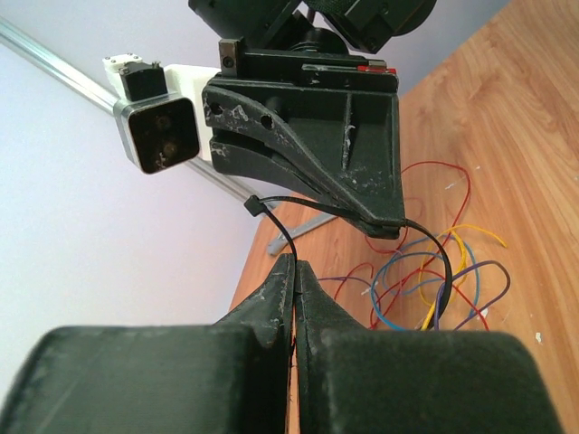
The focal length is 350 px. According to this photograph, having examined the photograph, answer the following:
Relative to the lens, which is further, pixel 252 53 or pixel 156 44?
pixel 156 44

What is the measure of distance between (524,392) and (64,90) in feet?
3.202

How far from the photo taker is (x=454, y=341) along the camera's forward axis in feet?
0.111

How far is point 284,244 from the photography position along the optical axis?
672 millimetres

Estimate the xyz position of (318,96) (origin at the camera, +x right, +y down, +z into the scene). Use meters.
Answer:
(0.012, -0.063, 0.179)

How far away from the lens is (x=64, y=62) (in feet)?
2.569

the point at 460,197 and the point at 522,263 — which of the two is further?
the point at 460,197

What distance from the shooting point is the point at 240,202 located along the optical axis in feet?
3.104

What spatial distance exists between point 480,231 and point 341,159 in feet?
0.703

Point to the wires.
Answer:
(432, 312)

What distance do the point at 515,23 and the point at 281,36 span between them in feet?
1.254

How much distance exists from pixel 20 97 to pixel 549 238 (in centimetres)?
91.7

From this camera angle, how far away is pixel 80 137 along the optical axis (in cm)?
75.2

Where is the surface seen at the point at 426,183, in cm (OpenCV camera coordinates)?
(15.6, -4.3, 41.8)

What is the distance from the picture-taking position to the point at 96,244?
66.5 centimetres

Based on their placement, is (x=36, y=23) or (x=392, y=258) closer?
(x=392, y=258)

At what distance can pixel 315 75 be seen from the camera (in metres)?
0.181

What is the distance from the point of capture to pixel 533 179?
0.972 ft

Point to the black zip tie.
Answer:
[255,206]
